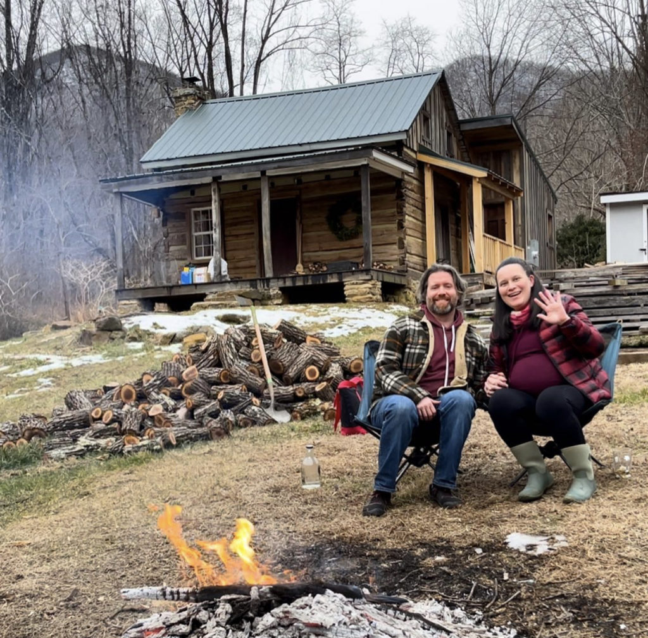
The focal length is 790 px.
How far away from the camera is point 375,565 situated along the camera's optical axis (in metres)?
3.41

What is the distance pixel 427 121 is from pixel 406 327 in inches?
606

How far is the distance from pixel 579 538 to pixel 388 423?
1.07m

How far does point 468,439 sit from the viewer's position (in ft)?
18.6

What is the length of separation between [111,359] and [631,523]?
31.3 ft

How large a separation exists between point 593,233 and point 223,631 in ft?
84.4

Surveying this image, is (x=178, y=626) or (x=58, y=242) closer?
(x=178, y=626)

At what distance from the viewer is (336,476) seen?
5062mm

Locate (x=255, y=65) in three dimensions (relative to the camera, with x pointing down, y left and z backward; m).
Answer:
(-9.28, 2.51, -28.92)

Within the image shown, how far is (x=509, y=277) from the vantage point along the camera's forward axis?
4.06 metres

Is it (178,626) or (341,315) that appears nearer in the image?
(178,626)

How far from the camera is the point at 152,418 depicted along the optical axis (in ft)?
24.3

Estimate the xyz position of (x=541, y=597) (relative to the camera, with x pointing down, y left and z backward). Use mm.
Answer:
(1030, -805, -2928)

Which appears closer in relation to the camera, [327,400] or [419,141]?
[327,400]

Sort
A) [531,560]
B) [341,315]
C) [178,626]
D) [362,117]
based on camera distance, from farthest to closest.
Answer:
[362,117] → [341,315] → [531,560] → [178,626]

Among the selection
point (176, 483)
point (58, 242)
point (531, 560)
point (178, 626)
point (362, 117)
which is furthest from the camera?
point (58, 242)

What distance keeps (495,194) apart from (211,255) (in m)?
7.78

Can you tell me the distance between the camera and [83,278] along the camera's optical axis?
2258 centimetres

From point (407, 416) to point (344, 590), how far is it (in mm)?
1483

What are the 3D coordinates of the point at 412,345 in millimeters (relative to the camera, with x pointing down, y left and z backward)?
(141, -473, -4234)

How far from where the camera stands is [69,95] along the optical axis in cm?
2977

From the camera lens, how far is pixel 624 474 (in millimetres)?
4297

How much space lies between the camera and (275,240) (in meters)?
18.3
